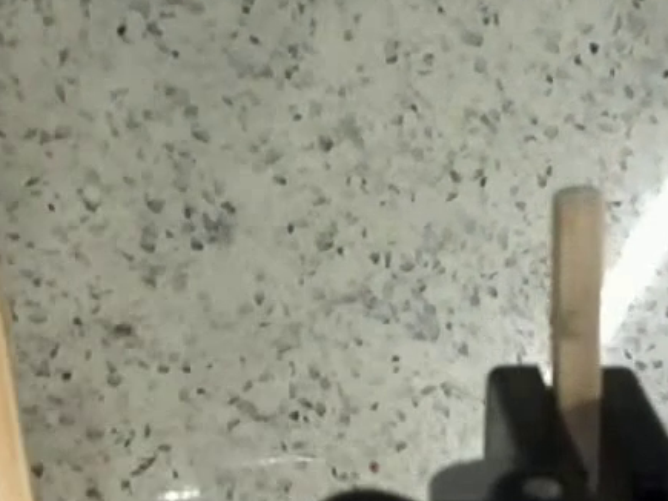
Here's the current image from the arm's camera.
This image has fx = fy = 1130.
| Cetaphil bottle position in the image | not in view |
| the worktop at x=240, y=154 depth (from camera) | 27.4 centimeters |
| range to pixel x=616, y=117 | 28.5 centimeters |
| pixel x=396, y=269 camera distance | 28.2 centimeters |
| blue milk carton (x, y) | no blue milk carton in this image |
